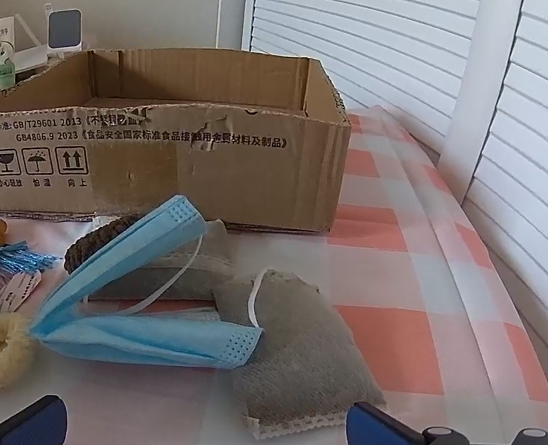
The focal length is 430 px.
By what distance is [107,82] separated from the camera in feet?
1.503

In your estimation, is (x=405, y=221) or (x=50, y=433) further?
(x=405, y=221)

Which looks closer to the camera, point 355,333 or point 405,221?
point 355,333

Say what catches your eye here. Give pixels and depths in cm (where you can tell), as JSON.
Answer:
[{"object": "blue face mask", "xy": [135, 334], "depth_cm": 15.6}, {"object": "open cardboard box", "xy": [159, 164], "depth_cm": 25.3}, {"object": "grey pouch", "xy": [299, 351], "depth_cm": 17.9}, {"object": "brown scrunchie", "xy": [95, 246]}]

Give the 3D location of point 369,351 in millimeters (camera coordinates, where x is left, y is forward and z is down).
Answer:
(-49, 208, 62)

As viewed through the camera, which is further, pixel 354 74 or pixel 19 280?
pixel 354 74

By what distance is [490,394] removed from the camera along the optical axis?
0.629 ft

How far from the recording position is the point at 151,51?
1.465ft

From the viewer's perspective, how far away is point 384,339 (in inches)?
8.47

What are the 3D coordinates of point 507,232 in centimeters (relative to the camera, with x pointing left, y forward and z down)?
(-22.5, 37.7, 0.0)

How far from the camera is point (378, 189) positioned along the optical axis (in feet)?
1.182

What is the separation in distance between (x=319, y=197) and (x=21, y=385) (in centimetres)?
19.5

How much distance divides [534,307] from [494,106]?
7.43 inches

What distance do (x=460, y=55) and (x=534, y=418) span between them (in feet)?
1.319

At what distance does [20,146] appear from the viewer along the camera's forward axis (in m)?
0.241

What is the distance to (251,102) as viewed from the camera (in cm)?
47.9

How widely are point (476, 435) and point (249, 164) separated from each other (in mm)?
189

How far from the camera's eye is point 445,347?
215 millimetres
